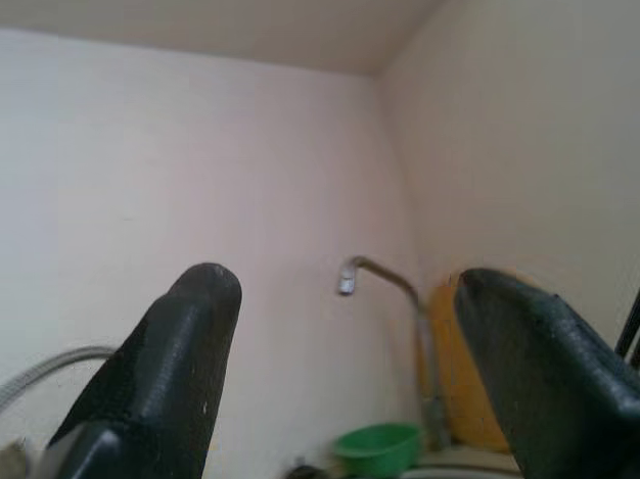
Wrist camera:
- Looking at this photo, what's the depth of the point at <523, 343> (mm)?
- 73 mm
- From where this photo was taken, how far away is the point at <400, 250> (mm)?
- 902 mm
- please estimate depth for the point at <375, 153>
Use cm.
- 95.0 cm
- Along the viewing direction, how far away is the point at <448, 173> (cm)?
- 83.0 cm
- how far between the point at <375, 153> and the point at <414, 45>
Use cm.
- 24.3 cm
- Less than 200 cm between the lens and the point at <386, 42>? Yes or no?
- yes
